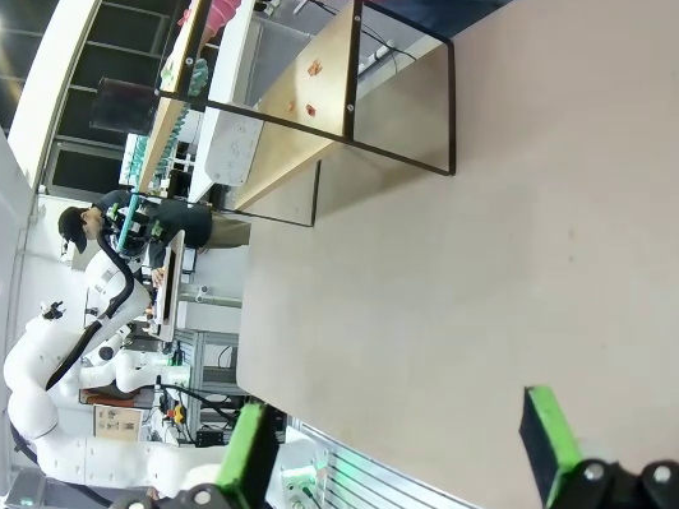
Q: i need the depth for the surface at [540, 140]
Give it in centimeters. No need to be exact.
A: 44 centimeters
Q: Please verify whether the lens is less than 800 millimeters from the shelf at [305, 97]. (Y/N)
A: Y
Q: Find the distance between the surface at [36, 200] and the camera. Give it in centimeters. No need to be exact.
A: 448 centimeters
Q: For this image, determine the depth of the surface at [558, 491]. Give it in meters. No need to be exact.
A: 0.09 meters
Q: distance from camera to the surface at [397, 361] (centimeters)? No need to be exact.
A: 60 centimeters
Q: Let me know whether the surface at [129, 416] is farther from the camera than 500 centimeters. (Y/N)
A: N
